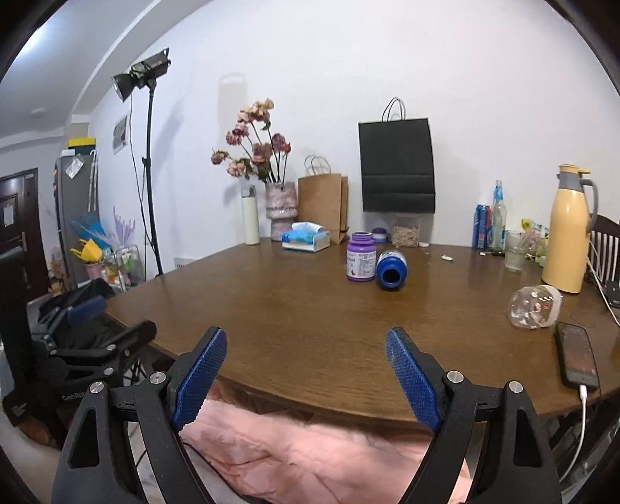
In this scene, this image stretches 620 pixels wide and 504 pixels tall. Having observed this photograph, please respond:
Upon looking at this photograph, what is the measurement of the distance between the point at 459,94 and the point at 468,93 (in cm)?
4.2

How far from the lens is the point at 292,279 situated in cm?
53.7

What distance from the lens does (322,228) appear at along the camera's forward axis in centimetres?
78.6

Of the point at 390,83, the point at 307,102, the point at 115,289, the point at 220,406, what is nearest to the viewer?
the point at 220,406

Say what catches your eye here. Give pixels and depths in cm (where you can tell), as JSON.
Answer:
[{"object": "purple jar", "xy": [361, 262], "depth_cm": 47.9}, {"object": "brown table", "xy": [295, 310], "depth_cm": 39.1}, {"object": "blue jar", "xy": [391, 270], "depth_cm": 44.6}, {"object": "yellow jug", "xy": [568, 233]}, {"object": "white cable", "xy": [584, 393]}]

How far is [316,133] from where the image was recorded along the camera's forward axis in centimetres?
87.4

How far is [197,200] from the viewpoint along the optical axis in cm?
122.7

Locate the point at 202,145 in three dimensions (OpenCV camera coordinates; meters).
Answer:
(-0.568, -0.647, 1.109)

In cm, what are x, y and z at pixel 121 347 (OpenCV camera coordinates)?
(-13.2, 6.1, 12.5)

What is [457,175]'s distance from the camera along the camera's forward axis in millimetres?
713

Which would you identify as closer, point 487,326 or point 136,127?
point 487,326

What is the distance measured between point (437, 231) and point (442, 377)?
88.2cm

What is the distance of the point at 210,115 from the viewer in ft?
3.40

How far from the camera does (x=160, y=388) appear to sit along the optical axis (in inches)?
2.46

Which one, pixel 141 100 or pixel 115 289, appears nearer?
pixel 141 100

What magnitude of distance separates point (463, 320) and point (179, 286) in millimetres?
592

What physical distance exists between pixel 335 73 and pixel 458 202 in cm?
71.7

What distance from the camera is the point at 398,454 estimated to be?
174 millimetres
